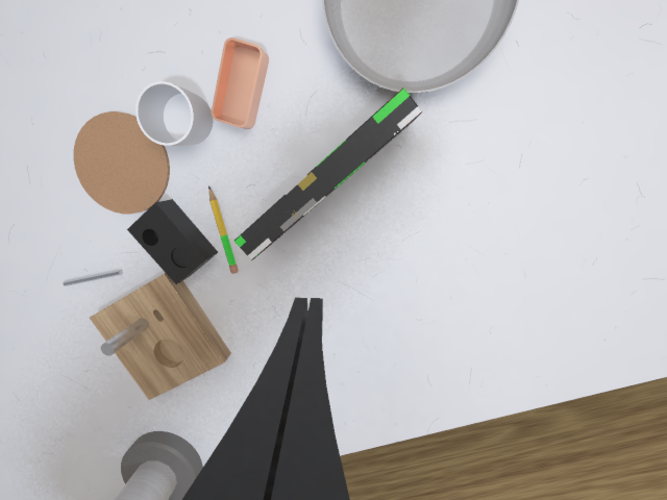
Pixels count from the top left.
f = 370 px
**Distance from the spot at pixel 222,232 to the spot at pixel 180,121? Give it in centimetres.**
approximately 11 cm

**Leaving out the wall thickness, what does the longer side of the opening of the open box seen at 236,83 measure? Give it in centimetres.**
approximately 6 cm

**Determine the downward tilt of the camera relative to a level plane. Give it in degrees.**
approximately 75 deg

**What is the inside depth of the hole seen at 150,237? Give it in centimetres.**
approximately 2 cm

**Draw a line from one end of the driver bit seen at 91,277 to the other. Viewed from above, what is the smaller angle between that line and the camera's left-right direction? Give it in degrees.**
approximately 13 deg

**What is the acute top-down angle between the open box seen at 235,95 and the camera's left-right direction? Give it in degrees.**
approximately 74 deg

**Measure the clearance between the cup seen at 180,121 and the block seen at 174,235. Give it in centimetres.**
approximately 5 cm

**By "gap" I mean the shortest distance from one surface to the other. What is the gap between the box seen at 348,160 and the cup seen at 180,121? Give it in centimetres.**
approximately 9 cm

